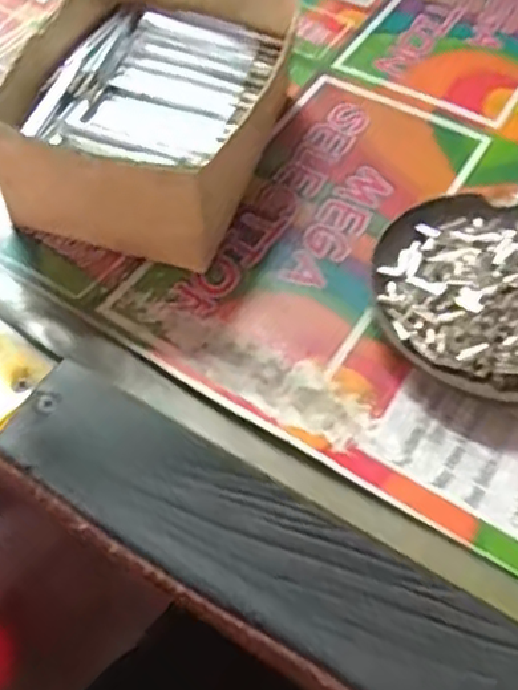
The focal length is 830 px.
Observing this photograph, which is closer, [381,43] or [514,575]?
[514,575]

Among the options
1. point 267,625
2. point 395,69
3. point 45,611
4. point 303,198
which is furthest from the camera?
point 45,611

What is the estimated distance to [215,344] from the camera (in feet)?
1.245

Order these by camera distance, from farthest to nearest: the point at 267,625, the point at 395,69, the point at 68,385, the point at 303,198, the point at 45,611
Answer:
1. the point at 45,611
2. the point at 395,69
3. the point at 303,198
4. the point at 68,385
5. the point at 267,625

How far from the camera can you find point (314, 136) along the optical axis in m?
0.457

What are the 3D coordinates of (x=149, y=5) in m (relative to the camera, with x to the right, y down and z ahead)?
(-0.061, -0.190, 0.443)

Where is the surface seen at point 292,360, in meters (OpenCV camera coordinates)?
(0.015, 0.006, 0.375)

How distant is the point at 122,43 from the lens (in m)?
0.435

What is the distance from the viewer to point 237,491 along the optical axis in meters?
0.334

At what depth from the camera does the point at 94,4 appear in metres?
0.425

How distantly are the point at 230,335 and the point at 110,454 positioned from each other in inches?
3.17

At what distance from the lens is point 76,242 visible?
16.06 inches

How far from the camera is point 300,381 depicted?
0.368m

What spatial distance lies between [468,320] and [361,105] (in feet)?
0.554

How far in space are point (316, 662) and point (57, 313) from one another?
18.5 cm

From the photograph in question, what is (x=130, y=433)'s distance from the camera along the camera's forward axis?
34.5 centimetres

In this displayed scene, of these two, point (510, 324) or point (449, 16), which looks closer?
point (510, 324)

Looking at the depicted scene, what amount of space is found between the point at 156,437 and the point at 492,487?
0.447 ft

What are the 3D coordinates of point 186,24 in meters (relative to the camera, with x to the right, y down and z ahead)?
(-0.041, -0.180, 0.445)

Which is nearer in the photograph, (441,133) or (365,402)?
(365,402)

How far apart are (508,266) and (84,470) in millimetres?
204

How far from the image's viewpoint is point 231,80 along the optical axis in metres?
0.438

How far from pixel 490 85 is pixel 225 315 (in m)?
0.231
